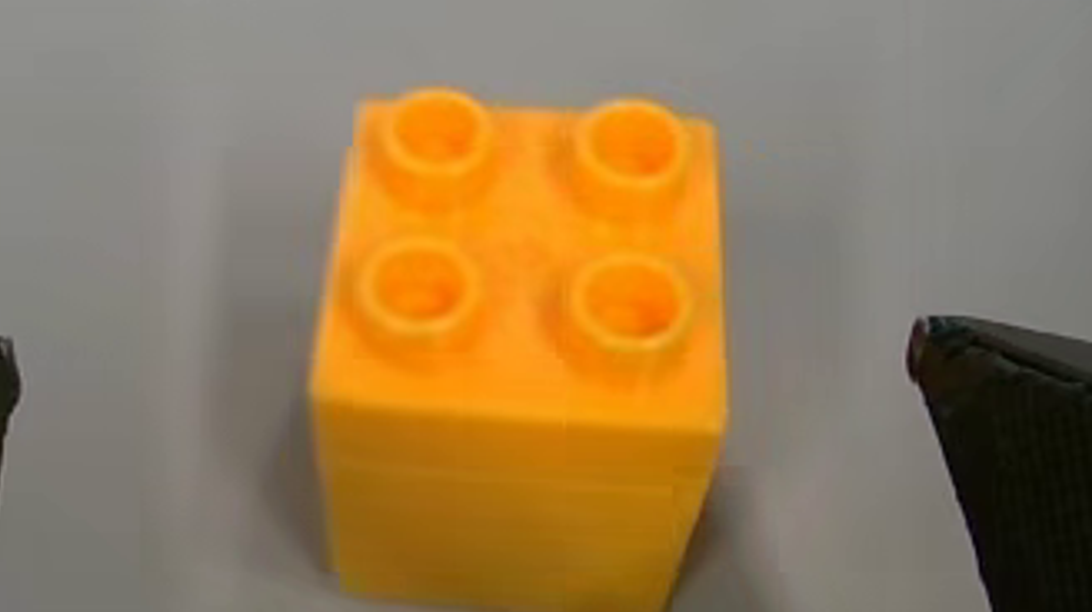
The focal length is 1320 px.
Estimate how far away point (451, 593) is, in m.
0.129
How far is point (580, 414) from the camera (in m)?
0.105
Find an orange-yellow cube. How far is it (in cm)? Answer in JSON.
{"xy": [521, 390], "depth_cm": 10.6}
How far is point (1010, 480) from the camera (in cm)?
8.7
